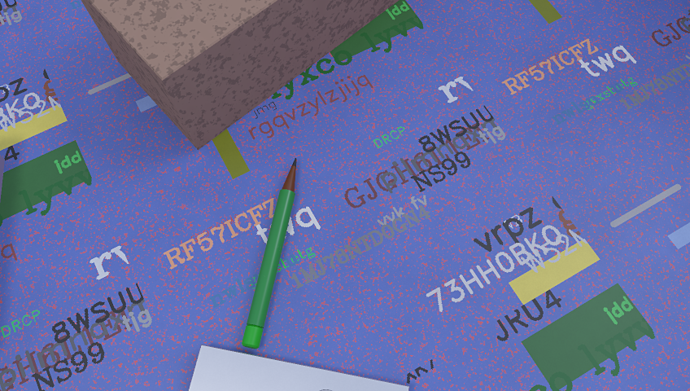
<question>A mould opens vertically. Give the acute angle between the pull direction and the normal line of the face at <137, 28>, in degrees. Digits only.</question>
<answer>0</answer>
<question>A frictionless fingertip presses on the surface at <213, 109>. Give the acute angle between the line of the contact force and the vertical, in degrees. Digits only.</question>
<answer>90</answer>
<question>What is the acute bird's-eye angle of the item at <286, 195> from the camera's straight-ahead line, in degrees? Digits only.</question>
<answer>11</answer>
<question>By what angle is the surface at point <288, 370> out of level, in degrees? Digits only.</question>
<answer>0</answer>
